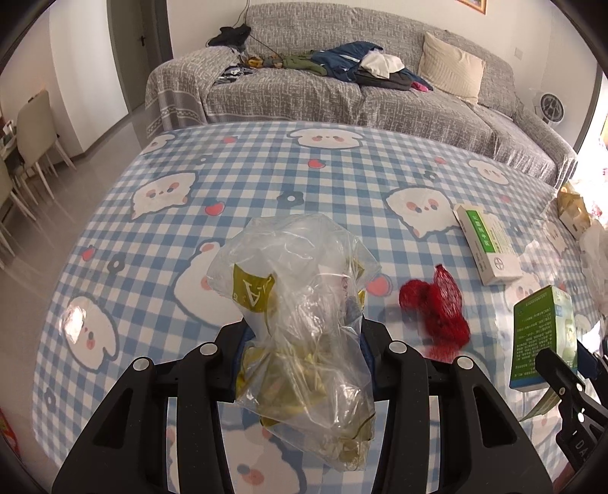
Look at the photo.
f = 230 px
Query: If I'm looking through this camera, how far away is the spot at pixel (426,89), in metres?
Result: Approximately 0.831 m.
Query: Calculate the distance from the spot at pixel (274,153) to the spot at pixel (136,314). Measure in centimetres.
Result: 27.0 cm or so.
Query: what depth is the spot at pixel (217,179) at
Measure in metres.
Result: The camera is 0.280 m from the spot at pixel (217,179).
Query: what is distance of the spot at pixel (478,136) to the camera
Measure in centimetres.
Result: Close to 73.8 cm.
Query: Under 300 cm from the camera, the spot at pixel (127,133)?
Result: Yes
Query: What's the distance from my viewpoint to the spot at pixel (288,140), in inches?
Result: Around 13.4 in.
